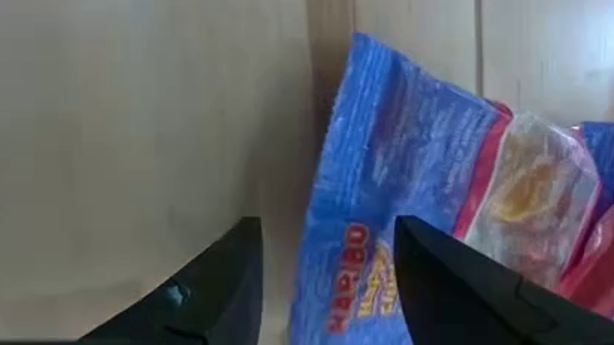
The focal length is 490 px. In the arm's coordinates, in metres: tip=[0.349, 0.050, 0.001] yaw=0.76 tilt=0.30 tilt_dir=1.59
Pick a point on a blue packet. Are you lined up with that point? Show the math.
Blue packet: pixel (395, 176)
Going straight down, the gripper lands at: (341, 243)
Offset right in the image ~ 0.012 m
Offset up in the image ~ 0.014 m
Image right, in the arm's axes = (cos(yaw), sin(yaw)) = (cos(0.76), sin(0.76)) = (0.725, 0.689)
Image up, in the arm's axes = (-sin(yaw), cos(yaw)) = (-0.689, 0.725)
Move = offset right * image right + offset up * image up = 0.012 * (0.725, 0.689) + 0.014 * (-0.689, 0.725) = (-0.001, 0.018) m
New position = tip + move = (0.349, 0.050) + (-0.001, 0.018) = (0.348, 0.068) m
Length of the move = sqrt((-0.001)**2 + 0.018**2) = 0.018 m
Lined up (within 0.02 m)? 0.018 < 0.02, so yes
